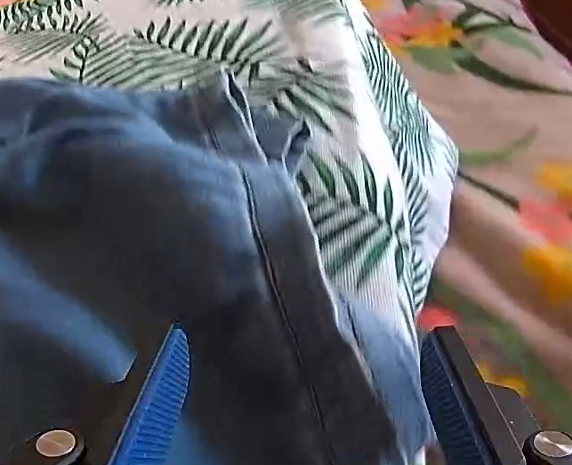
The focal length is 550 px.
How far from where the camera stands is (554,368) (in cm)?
36.0

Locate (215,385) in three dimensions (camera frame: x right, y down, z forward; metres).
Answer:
(-0.017, 0.036, 0.125)

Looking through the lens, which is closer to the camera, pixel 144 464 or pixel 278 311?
pixel 144 464

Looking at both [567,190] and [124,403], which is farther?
[567,190]

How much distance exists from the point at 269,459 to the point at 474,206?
1.375 ft

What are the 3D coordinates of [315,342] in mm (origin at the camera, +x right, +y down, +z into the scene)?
(7, 26, 126)

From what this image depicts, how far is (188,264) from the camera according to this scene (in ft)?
0.447

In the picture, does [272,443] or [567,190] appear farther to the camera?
[567,190]

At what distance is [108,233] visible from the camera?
14.4cm

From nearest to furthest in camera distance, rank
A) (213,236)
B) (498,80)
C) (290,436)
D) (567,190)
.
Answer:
1. (290,436)
2. (213,236)
3. (567,190)
4. (498,80)

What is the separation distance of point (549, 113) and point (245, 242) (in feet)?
1.925

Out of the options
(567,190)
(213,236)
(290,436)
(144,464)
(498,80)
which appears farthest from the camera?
(498,80)

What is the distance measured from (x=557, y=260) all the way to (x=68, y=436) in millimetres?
437

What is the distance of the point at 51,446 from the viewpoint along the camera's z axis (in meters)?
0.075

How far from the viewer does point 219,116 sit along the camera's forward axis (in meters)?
0.189

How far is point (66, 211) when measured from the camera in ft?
0.491

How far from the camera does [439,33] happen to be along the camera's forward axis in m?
0.779

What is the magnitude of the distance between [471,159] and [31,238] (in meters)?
0.497

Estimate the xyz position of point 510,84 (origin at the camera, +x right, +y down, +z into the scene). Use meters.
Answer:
(0.292, -0.190, 0.657)

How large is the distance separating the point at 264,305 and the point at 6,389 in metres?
0.069

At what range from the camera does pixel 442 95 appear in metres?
0.655

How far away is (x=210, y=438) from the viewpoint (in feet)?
0.389

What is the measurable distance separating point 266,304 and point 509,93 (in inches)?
24.29
